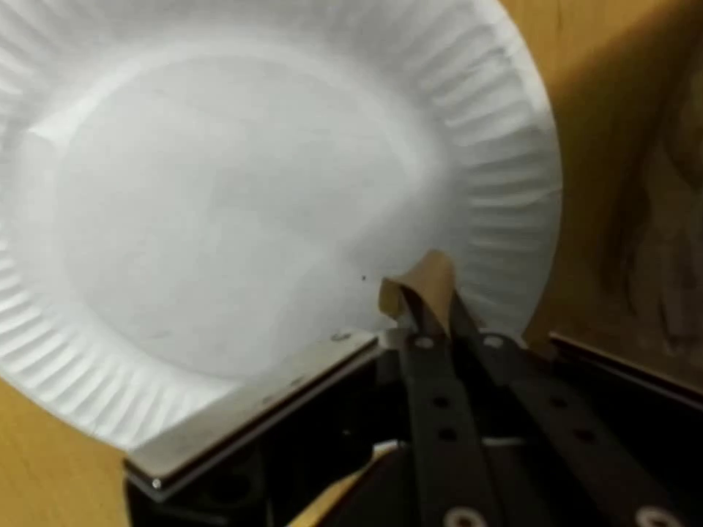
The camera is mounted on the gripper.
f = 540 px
[request] How far away from the viewer does the curled brown paper strip at x=433, y=281 sit? A rough figure will do.
[reply] That's 0.16 metres.
[request] Say how much deeper pixel x=567, y=183 sits than pixel x=695, y=74. A rough figure will do.
[reply] About 0.04 metres further away.
[request] Which is further into the scene, pixel x=616, y=499 or the white paper plate at x=200, y=184?
[reply] The white paper plate at x=200, y=184 sits farther back.
[request] Compute the depth of pixel x=245, y=415 in camera coordinates. A rough figure will do.
[reply] I'd estimate 0.10 metres.
[request] Tell me how far into the scene pixel x=371, y=91 sits, measured from the camera. A rough figure will do.
[reply] That's 0.18 metres.
[request] Tell me how far into the scene pixel x=137, y=124 sits, measured from the camera. A rough figure will do.
[reply] Somewhere near 0.18 metres.
